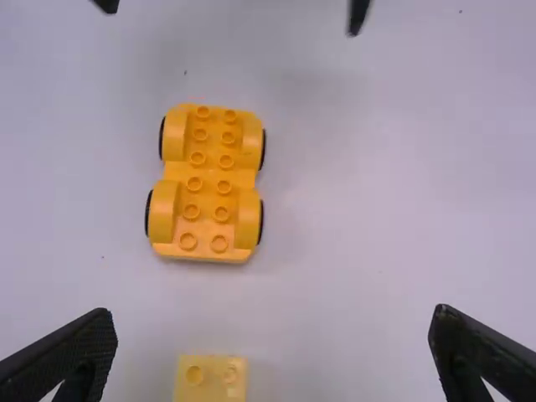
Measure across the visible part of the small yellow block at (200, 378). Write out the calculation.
True size ≈ 3.2 cm
Edge pixels: (175, 378), (247, 378)
Size in the image = 247 - 175 = 72 px
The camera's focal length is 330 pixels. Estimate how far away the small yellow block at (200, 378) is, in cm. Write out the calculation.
Distance from the camera = focal length * true size / size in the image = 330 * 3.2 / 72 = 14.7 cm
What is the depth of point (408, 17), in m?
0.307
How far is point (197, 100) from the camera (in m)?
0.226
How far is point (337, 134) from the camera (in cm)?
23.8
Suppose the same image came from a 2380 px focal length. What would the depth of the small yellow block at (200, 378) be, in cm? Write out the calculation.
Distance from the camera = focal length * true size / size in the image = 2380 * 3.2 / 72 = 105.8 cm
